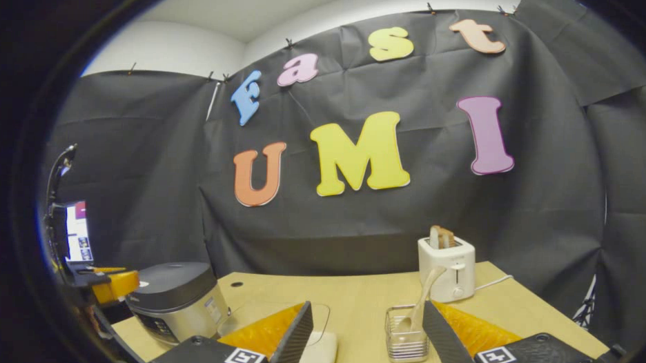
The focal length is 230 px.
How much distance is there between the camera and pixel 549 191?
0.47 metres

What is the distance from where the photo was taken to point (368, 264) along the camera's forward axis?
0.77 metres

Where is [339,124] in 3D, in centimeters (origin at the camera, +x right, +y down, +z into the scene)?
(6.0, -25.8, 87.6)

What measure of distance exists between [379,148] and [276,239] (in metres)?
0.59

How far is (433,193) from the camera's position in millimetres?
666

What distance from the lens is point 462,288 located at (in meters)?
0.41

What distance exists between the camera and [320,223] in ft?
2.78

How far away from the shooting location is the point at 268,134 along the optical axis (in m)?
1.06

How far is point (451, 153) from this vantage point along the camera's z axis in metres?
0.64

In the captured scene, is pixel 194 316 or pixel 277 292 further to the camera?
pixel 277 292

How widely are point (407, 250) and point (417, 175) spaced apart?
11.64 inches

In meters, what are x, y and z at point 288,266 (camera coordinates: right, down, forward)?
(-0.161, 0.407, 0.914)

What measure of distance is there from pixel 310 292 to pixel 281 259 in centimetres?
29.2

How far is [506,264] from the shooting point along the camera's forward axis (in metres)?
0.54

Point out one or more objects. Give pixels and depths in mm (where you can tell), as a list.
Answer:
- white toaster (453, 266): 428 mm
- wire chopstick holder (405, 340)
- wooden spoon (422, 295)

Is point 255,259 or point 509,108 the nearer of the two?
point 509,108

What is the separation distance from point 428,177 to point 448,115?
0.26 m

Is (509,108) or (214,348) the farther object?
(509,108)
